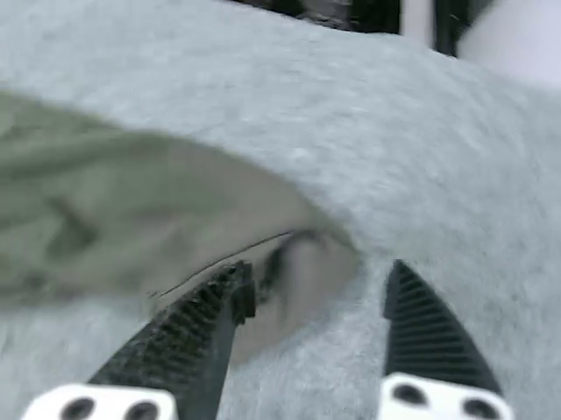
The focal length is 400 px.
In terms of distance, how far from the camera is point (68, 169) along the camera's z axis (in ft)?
0.792

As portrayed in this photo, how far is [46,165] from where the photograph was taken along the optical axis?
0.793 ft

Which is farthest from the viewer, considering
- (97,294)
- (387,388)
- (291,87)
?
(291,87)

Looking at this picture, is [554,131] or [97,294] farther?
[554,131]

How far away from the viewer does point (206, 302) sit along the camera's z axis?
0.109 meters

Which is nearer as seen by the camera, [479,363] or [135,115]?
[479,363]

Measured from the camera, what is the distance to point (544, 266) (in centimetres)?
28.1

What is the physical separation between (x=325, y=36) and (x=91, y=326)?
0.246m

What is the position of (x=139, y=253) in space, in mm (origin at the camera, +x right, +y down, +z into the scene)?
(-81, 29, 237)

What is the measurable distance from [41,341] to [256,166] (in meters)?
0.167

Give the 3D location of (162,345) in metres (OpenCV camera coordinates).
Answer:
(-0.026, 0.032, 0.091)

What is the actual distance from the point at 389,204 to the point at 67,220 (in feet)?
0.674

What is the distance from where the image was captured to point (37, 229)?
0.235 m

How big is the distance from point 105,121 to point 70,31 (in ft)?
0.219

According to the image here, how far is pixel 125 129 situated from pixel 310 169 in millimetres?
125

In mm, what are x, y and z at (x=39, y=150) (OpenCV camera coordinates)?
(-145, -34, 245)

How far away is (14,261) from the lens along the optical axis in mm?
239

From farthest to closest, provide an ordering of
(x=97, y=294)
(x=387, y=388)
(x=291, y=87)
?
(x=291, y=87) → (x=97, y=294) → (x=387, y=388)

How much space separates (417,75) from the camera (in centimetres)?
28.6

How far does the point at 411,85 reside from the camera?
28.6 centimetres

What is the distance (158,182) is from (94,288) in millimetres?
73

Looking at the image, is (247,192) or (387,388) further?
(247,192)

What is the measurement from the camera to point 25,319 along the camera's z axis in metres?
0.238
